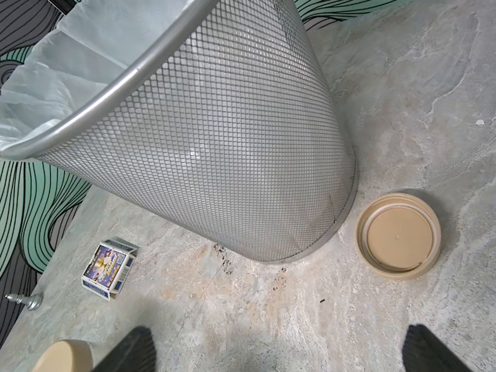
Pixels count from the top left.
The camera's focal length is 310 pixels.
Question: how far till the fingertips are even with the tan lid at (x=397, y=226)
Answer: Estimated 208mm.

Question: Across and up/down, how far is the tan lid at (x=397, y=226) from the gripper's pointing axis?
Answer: It's 131mm to the right and 112mm down.

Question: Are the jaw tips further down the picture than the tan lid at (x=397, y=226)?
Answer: Yes.

